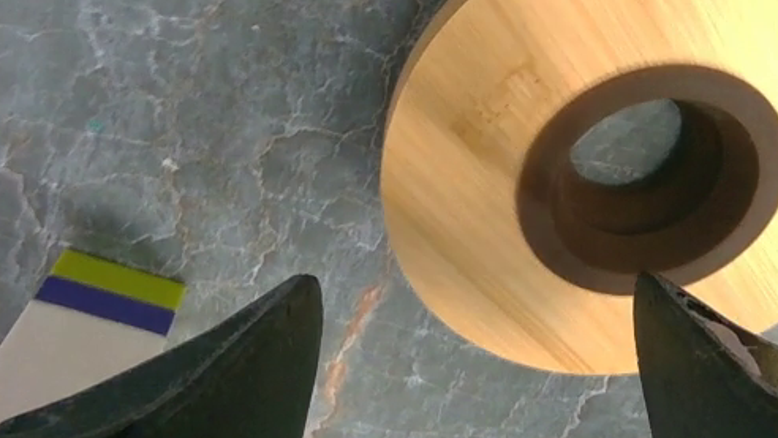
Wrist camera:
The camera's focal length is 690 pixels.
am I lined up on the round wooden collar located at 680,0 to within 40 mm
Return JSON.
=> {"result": false}
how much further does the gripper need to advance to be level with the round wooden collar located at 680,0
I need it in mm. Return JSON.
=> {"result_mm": 30}
